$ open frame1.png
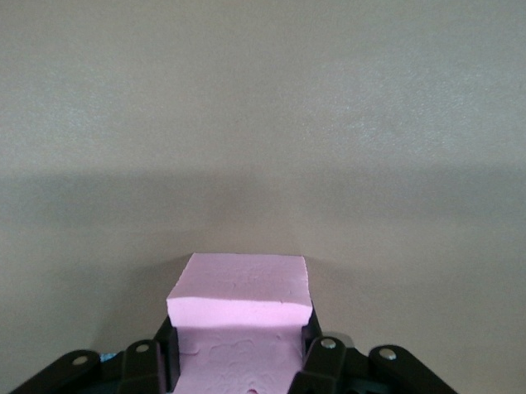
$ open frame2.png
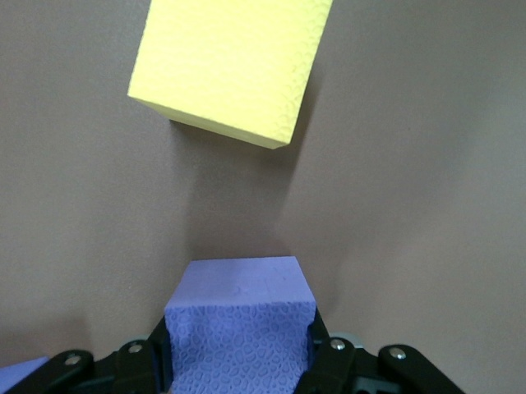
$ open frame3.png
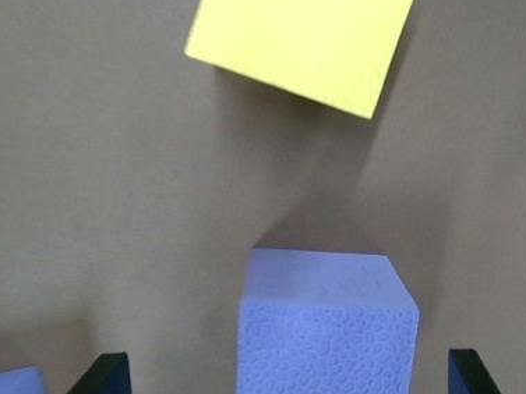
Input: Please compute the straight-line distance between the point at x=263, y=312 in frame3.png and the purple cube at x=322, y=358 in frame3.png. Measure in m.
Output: 0.024
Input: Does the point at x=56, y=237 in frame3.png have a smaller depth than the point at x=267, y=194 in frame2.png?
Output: no
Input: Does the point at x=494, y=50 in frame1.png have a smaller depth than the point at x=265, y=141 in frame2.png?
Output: no
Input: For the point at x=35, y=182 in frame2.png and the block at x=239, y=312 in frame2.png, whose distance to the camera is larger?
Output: point at x=35, y=182 in frame2.png
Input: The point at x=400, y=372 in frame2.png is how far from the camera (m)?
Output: 0.096
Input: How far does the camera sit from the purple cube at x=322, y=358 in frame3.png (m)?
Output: 0.175
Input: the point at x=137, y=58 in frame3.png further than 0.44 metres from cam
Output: no
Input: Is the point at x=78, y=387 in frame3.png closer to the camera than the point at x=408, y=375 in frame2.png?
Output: no
